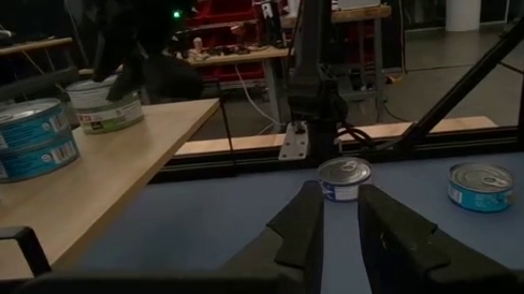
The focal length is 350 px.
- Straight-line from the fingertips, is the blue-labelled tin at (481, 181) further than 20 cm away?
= Yes.
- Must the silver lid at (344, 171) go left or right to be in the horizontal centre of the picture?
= left
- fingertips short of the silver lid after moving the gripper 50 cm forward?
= No.
